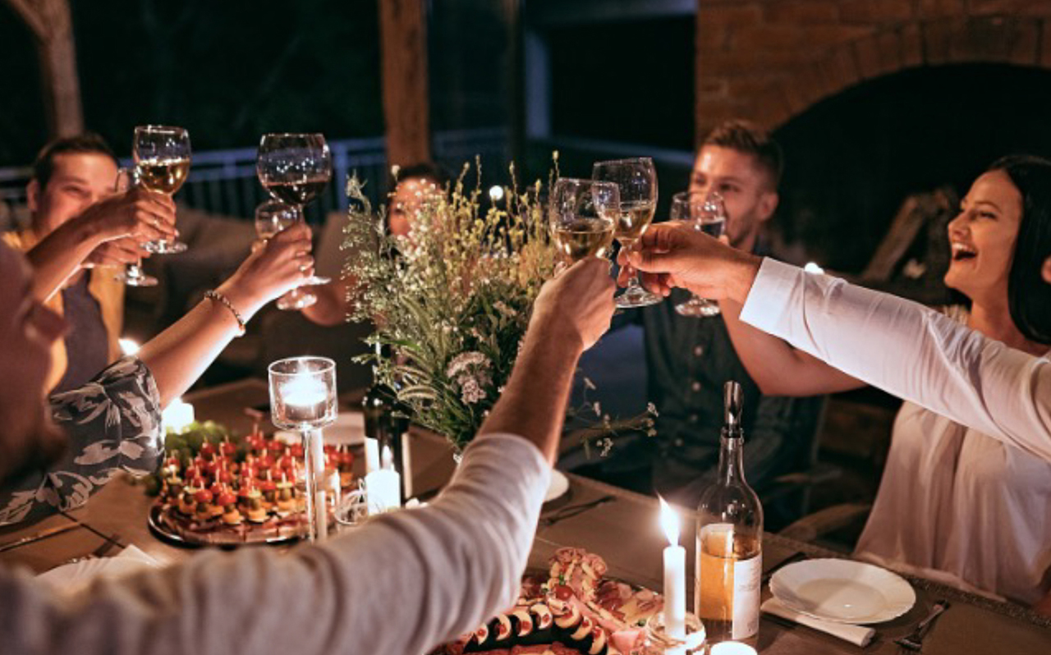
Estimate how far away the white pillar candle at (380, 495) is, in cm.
165.8
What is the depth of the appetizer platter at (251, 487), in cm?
191.0
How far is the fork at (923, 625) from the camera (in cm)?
143.9
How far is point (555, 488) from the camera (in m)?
1.97
